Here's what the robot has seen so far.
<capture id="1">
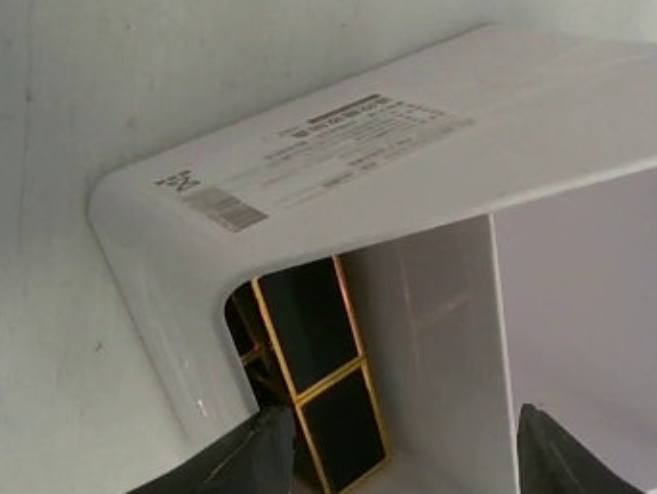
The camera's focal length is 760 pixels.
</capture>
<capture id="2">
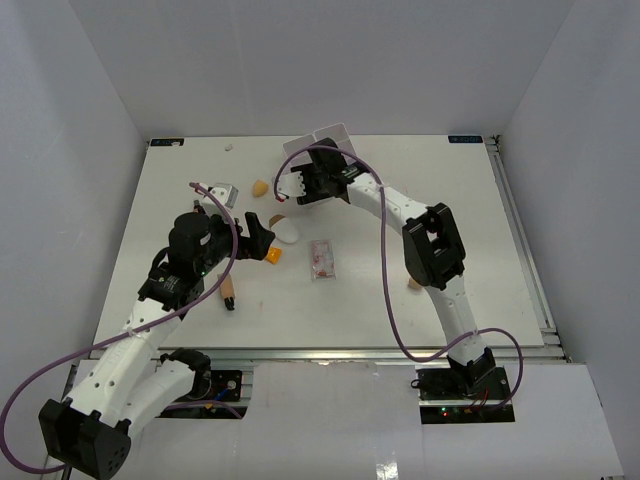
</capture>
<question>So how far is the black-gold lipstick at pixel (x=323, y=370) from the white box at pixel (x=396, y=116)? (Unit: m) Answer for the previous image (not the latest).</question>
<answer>The distance is about 0.062 m.</answer>
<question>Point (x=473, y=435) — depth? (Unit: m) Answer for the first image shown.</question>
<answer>Depth: 0.174 m.</answer>
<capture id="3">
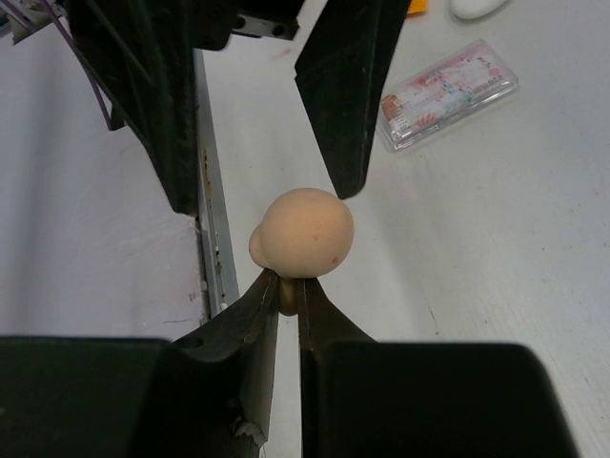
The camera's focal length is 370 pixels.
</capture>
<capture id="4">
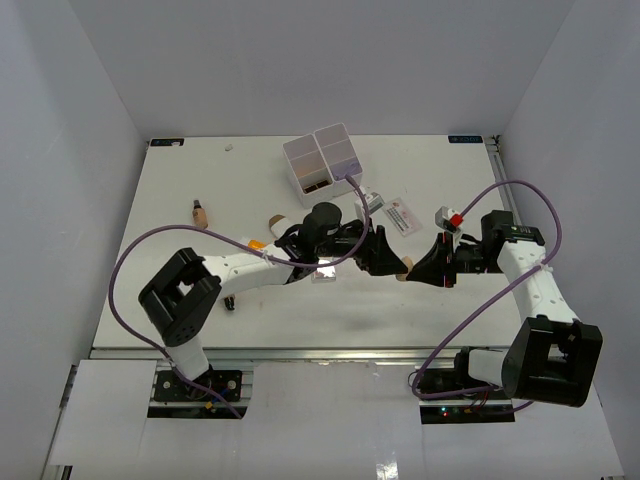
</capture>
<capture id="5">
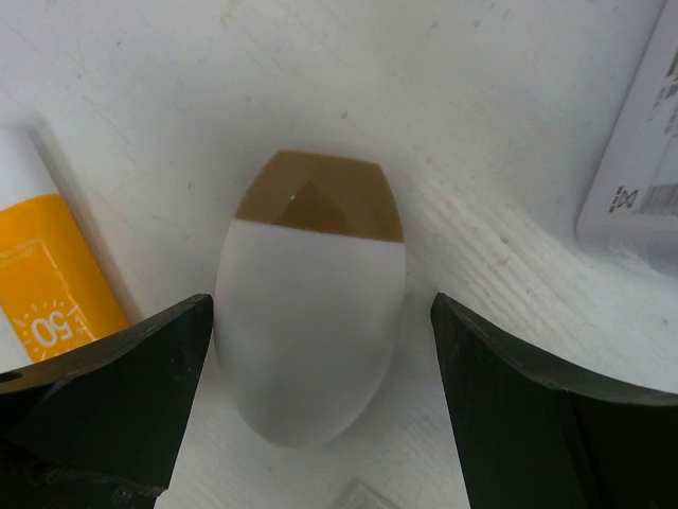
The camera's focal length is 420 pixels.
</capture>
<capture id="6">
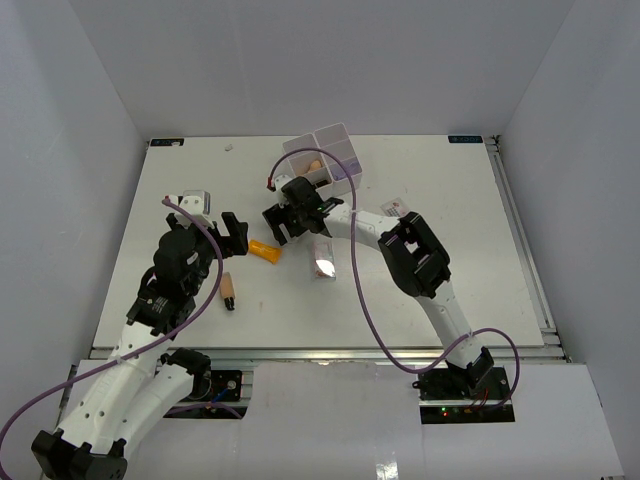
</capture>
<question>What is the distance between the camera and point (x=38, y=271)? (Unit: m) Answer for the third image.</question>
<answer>Approximately 0.464 m.</answer>
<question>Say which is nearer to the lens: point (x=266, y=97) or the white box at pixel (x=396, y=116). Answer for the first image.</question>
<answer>The white box at pixel (x=396, y=116) is closer.</answer>
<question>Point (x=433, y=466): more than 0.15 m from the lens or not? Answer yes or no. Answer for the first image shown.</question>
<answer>Yes</answer>
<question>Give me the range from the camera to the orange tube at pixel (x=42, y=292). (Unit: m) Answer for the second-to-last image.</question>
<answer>Close to 0.140 m.</answer>
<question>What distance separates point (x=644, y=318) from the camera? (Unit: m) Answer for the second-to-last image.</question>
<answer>About 0.145 m.</answer>
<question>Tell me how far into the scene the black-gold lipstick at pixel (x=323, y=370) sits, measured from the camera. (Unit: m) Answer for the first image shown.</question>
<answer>That's 0.183 m.</answer>
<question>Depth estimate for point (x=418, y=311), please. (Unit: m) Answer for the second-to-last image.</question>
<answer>Estimated at 0.151 m.</answer>
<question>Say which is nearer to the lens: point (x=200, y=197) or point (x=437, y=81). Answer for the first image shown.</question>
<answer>Going with point (x=200, y=197).</answer>
